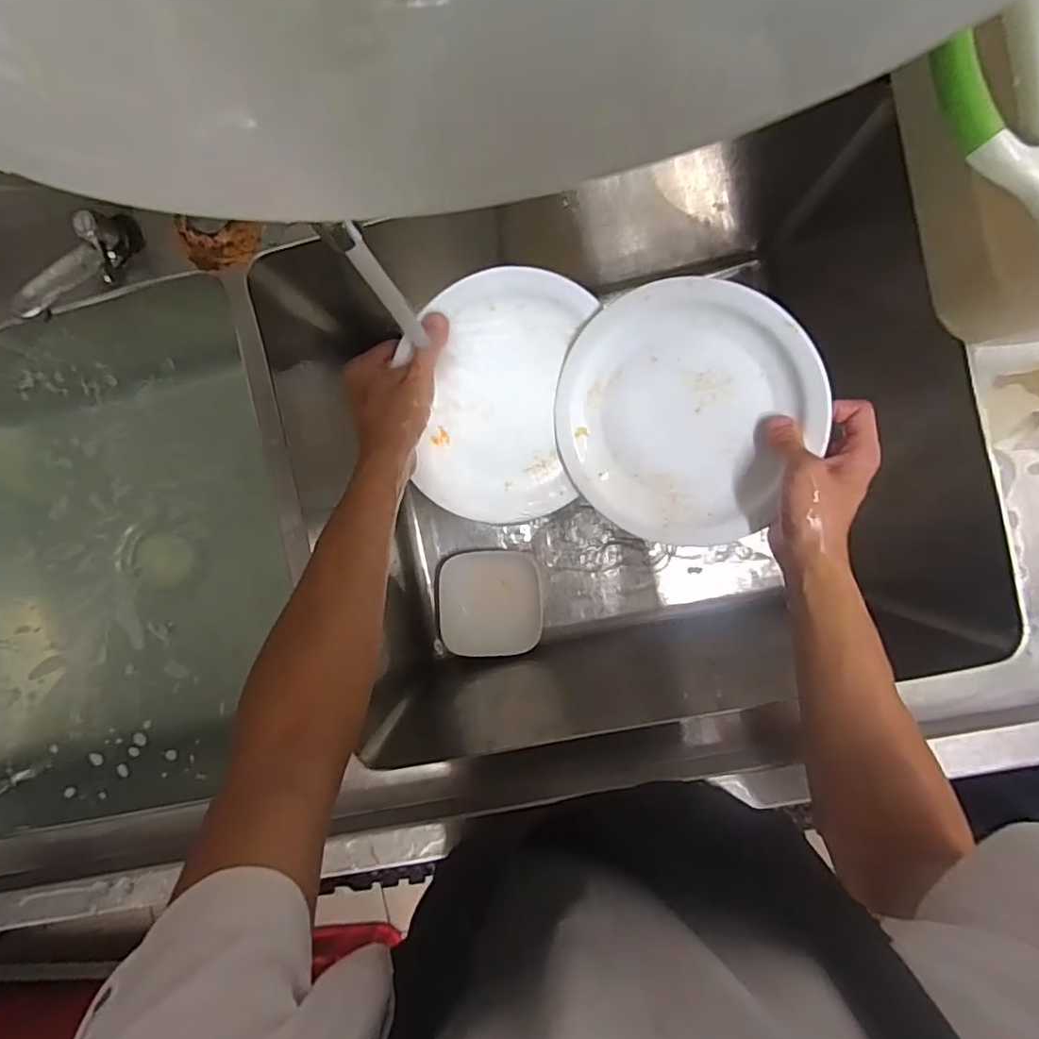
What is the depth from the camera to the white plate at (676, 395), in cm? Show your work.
Edges: (554, 411), (832, 411)
Real span across the view ≈ 24.6 cm
Span in the image = 832 − 554 = 278 px
Focal length ≈ 590 px
Distance = focal length × real span ÷ span in the image = 590 × 24.6 ÷ 278 = 52.2 cm
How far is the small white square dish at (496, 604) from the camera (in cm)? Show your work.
Edges: (490, 550), (490, 659)
Real span across the view ≈ 16.1 cm
Span in the image = 659 − 550 = 109 px
Distance = focal length × real span ÷ span in the image = 590 × 16.1 ÷ 109 = 87.1 cm
